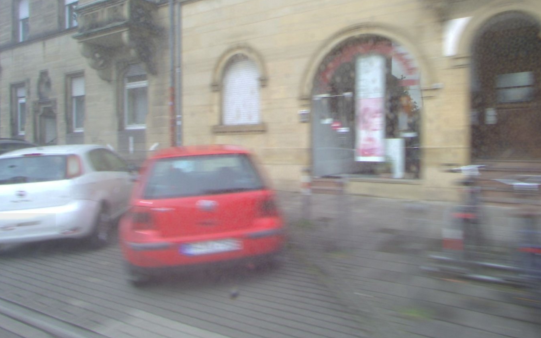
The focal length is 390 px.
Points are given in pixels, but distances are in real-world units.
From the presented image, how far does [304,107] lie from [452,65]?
345 centimetres

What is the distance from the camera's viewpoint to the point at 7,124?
1800cm

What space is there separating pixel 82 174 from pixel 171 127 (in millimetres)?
6406

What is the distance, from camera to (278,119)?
9992 millimetres

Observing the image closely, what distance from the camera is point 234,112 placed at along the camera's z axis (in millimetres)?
11005

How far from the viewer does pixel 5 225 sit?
210 inches

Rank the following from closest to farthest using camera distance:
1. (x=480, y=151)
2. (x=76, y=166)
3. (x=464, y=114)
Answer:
(x=76, y=166) → (x=464, y=114) → (x=480, y=151)

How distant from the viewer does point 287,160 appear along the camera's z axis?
9870mm

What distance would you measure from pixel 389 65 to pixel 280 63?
3.10 m

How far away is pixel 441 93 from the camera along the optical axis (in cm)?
775

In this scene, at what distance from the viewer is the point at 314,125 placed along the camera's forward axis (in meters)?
9.87

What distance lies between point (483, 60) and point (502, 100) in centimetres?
108

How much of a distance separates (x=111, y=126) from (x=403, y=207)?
10.4m

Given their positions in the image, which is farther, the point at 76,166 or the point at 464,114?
the point at 464,114

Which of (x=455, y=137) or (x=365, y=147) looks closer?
(x=455, y=137)

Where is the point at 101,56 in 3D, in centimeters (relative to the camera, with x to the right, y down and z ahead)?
(-566, -364, 1345)

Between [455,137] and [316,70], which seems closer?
[455,137]

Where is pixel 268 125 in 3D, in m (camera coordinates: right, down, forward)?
(-0.04, -1.08, 10.15)

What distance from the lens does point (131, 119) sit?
14.1 metres

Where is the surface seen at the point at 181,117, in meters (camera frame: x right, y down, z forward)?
(-2.65, -1.50, 11.95)

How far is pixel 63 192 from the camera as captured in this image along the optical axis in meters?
5.50

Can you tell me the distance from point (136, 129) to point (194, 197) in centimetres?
1021

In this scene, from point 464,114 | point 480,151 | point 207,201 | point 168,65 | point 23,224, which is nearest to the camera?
point 207,201
